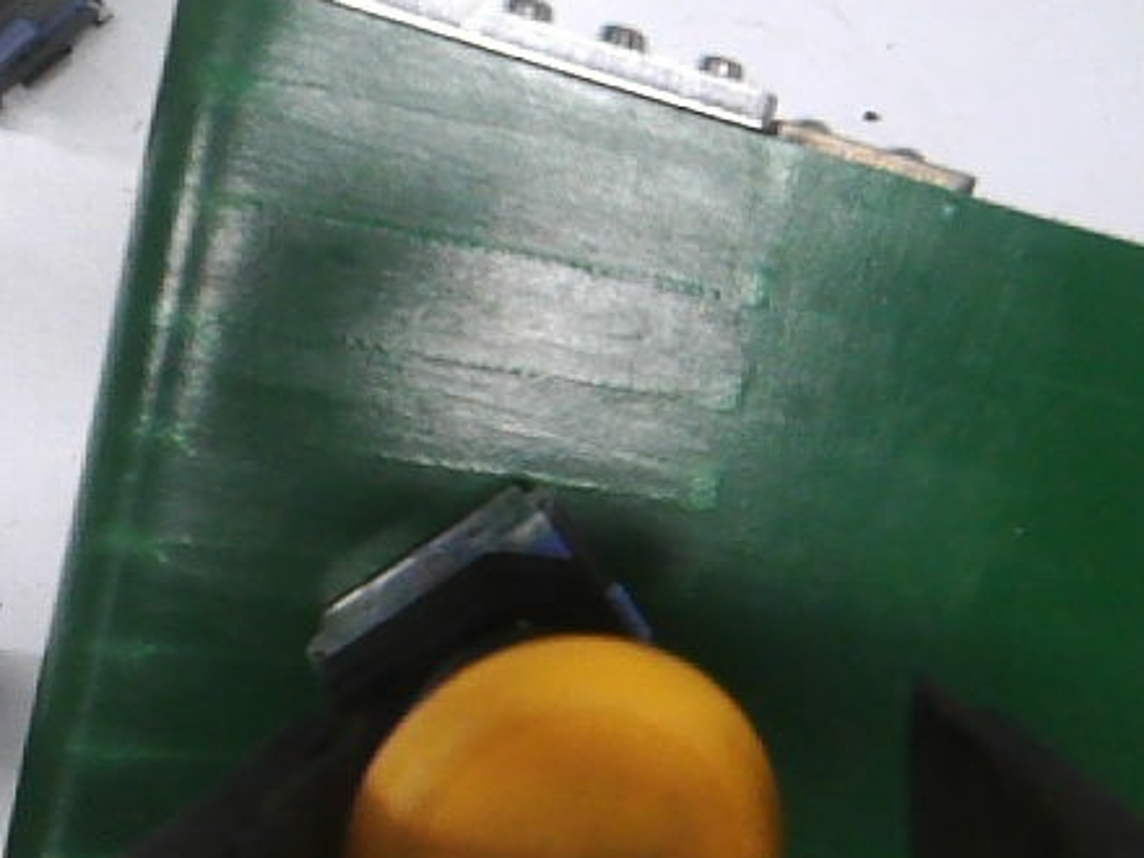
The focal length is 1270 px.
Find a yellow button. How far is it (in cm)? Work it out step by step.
Location: (565, 846)
Edge pixels: (349, 856), (778, 856)
Apparent span = 778 - 349 = 429 px
True span ≈ 3.6 cm
Distance from the camera = focal length × true span / apparent span = 1270 × 3.6 / 429 = 10.7 cm
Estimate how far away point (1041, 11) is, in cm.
25.7
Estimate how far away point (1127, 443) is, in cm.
19.7
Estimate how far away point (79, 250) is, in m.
0.227
